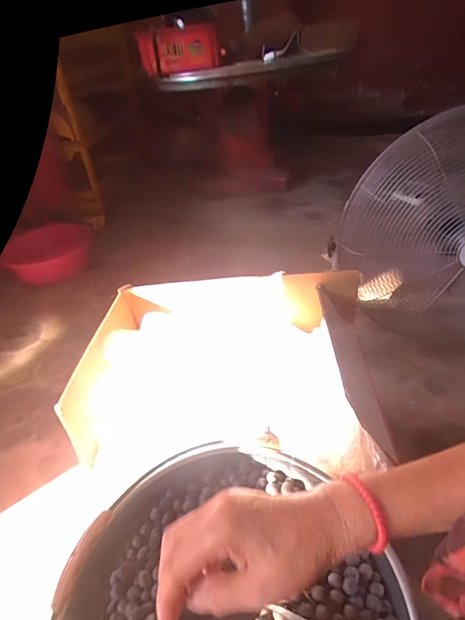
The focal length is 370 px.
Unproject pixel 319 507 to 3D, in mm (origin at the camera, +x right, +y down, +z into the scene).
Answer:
(59, 135, 251)

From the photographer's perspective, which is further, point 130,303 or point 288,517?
point 130,303

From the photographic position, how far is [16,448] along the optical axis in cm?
86.9

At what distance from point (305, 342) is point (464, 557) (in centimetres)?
48.1

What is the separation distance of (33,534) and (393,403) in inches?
30.85

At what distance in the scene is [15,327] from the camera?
1.27 metres

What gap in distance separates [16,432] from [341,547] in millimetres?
914

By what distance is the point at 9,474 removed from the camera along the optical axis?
2.683 feet

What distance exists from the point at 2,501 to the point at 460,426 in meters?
0.98

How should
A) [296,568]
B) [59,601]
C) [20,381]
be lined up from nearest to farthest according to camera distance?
[296,568] → [59,601] → [20,381]

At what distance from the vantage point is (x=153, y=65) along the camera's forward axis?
1.61 m

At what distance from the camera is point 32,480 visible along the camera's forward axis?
802 mm

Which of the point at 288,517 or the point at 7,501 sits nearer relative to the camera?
the point at 288,517

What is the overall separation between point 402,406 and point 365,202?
1.580 feet

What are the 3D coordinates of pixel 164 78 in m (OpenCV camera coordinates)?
(-0.296, -1.005, 1.606)

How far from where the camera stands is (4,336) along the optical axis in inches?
48.38

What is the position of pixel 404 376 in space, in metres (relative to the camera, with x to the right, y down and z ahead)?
(0.422, 0.164, 0.910)

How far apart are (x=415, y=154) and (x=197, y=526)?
30.12 inches

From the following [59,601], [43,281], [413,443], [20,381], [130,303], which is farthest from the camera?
[43,281]

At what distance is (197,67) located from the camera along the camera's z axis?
1644 mm

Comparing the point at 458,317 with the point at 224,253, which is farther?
the point at 224,253

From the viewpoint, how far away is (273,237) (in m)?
1.63

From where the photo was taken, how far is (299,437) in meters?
0.72
